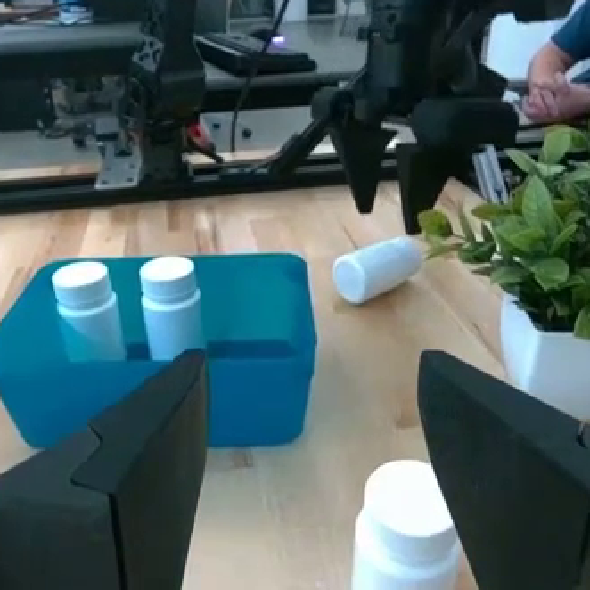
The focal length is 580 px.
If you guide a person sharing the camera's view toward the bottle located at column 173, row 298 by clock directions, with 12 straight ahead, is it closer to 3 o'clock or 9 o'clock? 9 o'clock
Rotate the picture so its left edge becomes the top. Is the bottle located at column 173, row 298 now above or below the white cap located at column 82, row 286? below
